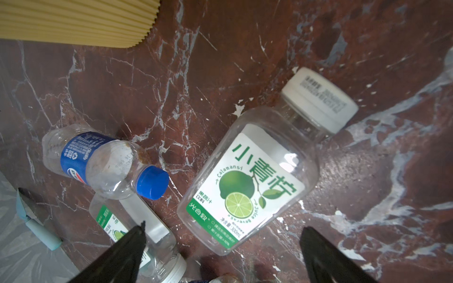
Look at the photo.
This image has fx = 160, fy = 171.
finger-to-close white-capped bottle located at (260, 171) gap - 44 millimetres
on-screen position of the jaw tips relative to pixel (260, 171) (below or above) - below
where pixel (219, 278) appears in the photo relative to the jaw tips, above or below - below
